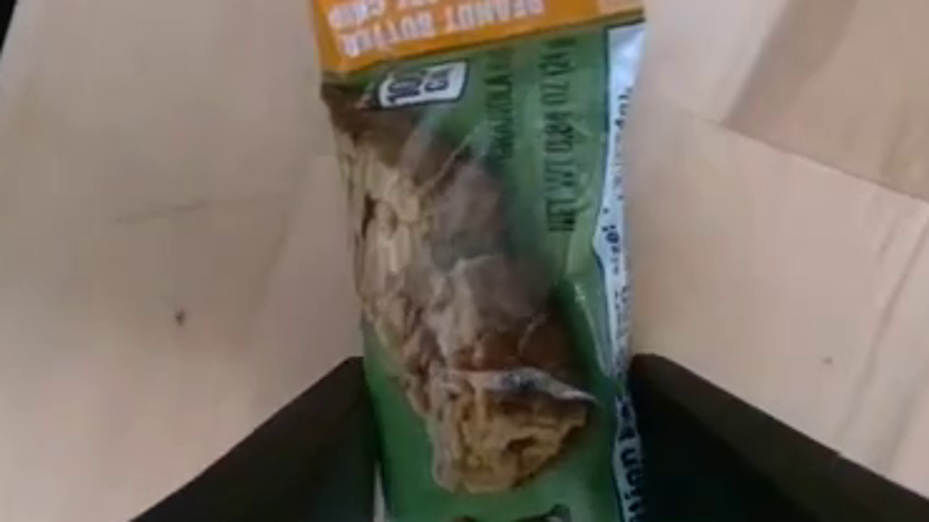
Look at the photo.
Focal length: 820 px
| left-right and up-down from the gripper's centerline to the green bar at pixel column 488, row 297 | 0.4 centimeters left; 2.1 centimeters up |
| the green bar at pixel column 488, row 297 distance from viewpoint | 8.5 centimeters |
